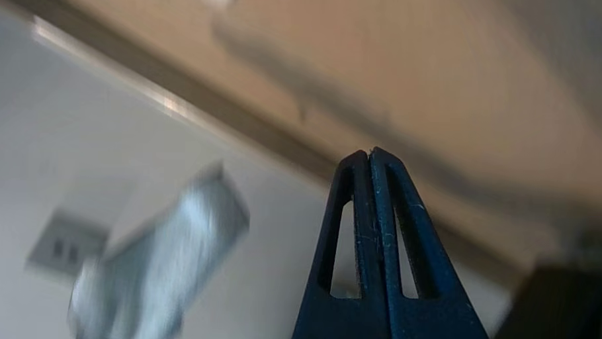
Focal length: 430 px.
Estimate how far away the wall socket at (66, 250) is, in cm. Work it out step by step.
Actual span ~ 8.9 cm
Edge pixels: (59, 272), (78, 219)
Apparent span = sqrt((78 - 59)**2 + (272 - 219)**2) = 56 px
Distance = focal length * actual span / apparent span = 430 * 8.9 / 56 = 68.3 cm
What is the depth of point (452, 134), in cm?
38.9
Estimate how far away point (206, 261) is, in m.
0.431
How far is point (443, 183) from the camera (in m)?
0.598
